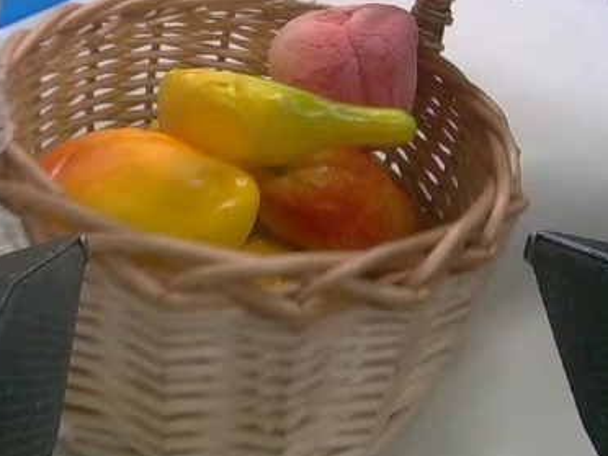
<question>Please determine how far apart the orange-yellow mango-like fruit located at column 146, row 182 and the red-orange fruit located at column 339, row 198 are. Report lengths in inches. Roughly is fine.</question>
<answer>3</answer>
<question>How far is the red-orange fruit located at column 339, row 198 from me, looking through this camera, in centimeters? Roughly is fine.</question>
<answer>24</answer>
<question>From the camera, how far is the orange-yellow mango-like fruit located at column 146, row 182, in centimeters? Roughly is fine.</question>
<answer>20</answer>
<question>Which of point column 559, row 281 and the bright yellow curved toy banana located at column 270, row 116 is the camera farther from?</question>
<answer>bright yellow curved toy banana located at column 270, row 116</answer>
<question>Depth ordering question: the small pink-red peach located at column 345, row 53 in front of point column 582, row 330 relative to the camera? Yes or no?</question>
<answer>No</answer>
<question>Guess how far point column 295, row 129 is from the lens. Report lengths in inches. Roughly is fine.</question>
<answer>9</answer>
